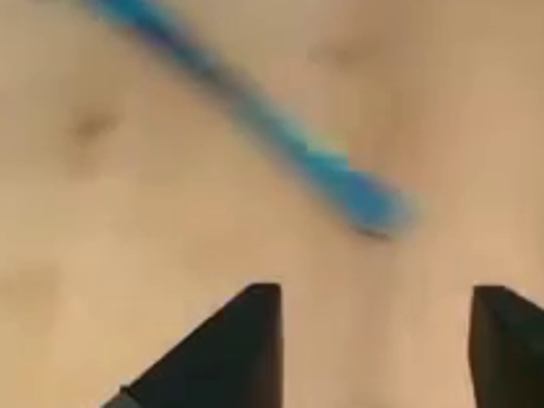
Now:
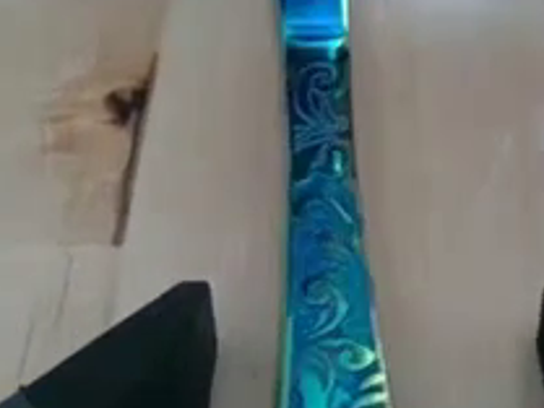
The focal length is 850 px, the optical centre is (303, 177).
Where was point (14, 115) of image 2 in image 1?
[48, 128]
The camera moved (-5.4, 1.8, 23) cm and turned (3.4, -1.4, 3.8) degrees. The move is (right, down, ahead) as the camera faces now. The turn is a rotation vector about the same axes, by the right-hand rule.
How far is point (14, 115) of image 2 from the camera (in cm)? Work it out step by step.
Same point in image 1: (48, 128)
Lens distortion: small
With the camera's turn undone = (48, 128) rotated by (-3.4, 1.4, -3.8) degrees = (70, 195)
Parallax in y = 195 - 115 = 80 px
Pixels from centre = 195 - 177 = 18 px
Depth = (focal length * move down - pixels from centre * move ahead) / parallax = (850 * 1.8 - 18 * 23) / 80 = (1530 - 414) / 80 = 1116 / 80 = 13.9 cm
